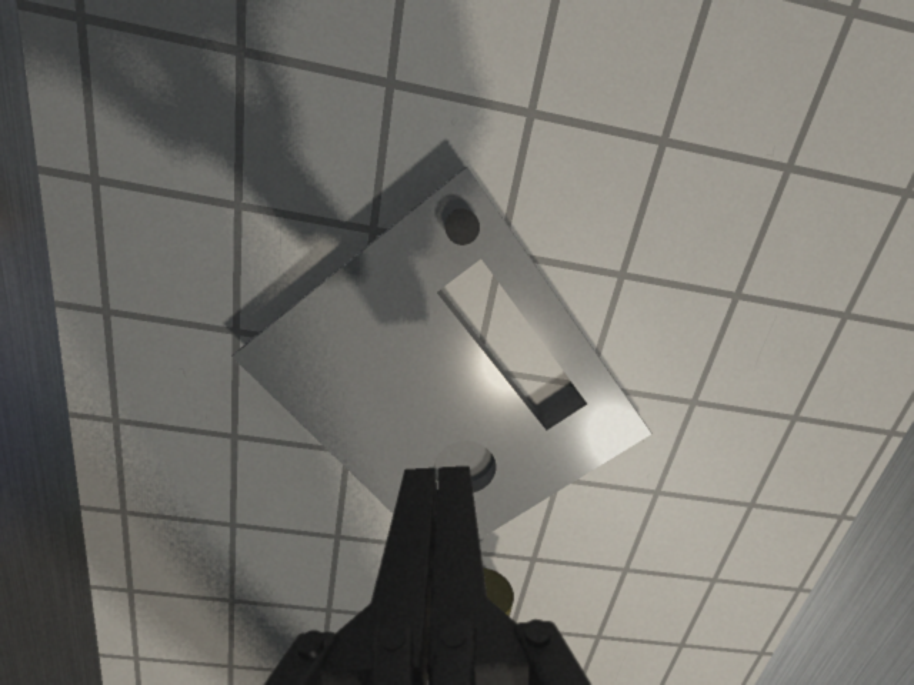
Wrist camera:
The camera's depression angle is 70°.
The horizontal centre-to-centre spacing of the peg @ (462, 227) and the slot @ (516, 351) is 0.062 m.
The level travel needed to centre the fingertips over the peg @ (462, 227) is 0.071 m.
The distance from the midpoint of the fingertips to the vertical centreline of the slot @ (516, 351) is 0.038 m.
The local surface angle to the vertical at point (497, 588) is 0°.
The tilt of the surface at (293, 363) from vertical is 90°.
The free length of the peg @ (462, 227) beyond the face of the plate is 0.008 m.
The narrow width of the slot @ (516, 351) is 0.024 m.
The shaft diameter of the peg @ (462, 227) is 0.014 m.
